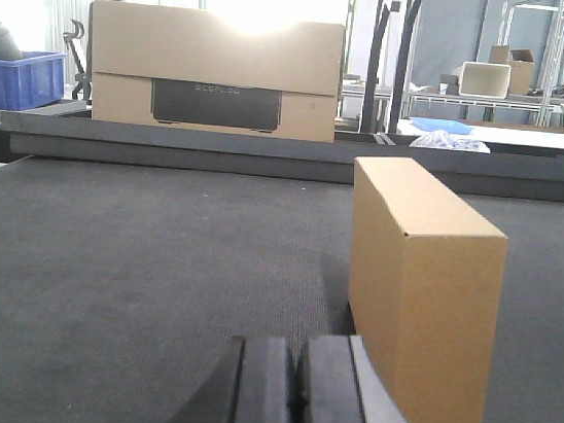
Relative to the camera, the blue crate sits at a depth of 1.56 m.
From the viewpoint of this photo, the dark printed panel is 0.98 m away.
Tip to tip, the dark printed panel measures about 0.25 m.
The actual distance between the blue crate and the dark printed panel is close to 0.92 m.
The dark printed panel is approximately 0.07 m in width.
